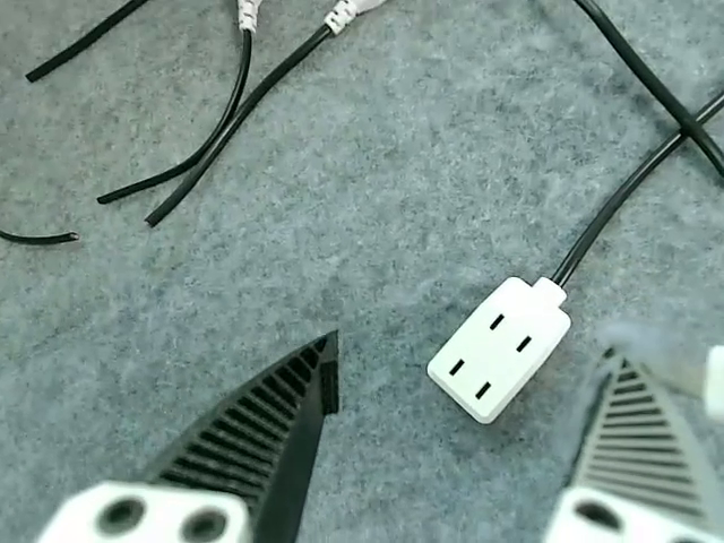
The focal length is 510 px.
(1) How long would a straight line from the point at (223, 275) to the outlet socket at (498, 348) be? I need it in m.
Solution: The distance is about 0.128 metres.
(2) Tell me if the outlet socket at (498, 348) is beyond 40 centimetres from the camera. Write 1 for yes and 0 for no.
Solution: 0
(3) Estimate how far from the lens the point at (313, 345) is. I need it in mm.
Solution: Close to 123 millimetres.
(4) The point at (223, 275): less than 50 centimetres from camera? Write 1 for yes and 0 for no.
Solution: 1
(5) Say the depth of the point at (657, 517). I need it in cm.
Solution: 6.9 centimetres.
